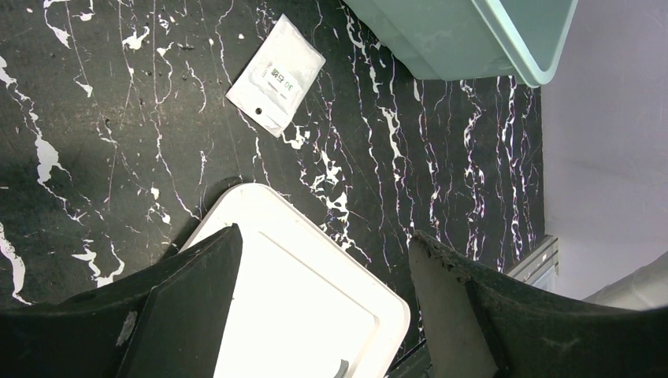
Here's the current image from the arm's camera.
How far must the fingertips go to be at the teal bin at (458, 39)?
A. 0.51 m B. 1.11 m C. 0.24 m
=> C
